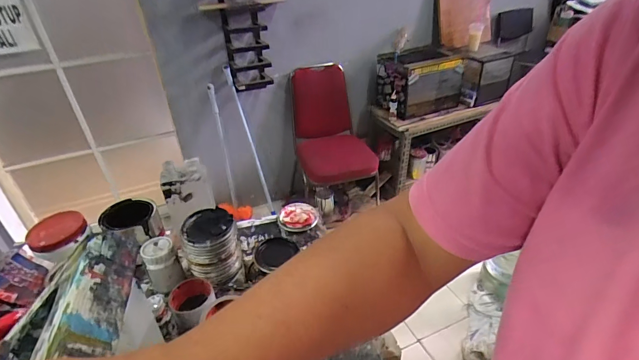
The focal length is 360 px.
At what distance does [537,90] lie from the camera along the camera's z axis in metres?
0.248

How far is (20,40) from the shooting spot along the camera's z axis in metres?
1.612

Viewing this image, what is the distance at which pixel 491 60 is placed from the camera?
7.228ft

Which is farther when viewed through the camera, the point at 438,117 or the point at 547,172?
the point at 438,117

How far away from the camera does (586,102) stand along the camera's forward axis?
21.4cm

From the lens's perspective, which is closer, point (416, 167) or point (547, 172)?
point (547, 172)

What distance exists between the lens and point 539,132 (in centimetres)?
23.9

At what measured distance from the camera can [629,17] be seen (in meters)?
0.200

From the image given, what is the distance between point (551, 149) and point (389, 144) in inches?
91.97

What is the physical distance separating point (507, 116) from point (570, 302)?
0.427 ft

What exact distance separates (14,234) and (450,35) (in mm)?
2881

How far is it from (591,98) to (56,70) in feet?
6.909

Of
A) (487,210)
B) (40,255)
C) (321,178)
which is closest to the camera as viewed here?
(487,210)

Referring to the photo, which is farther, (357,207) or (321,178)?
(357,207)

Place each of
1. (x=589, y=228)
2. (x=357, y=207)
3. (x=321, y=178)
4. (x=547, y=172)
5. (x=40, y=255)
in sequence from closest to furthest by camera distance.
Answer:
(x=589, y=228)
(x=547, y=172)
(x=40, y=255)
(x=321, y=178)
(x=357, y=207)

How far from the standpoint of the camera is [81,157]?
80.32 inches

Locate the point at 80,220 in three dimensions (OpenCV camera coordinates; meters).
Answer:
(-0.486, 0.082, 0.728)

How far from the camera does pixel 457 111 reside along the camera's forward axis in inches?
89.58

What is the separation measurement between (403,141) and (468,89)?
555 mm

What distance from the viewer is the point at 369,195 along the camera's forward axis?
2500 mm

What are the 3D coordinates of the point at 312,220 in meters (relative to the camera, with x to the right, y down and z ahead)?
(-0.018, 0.105, 0.932)

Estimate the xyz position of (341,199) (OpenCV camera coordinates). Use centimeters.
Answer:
(14.8, 12.7, 237.3)

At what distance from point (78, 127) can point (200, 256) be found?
1.667 m
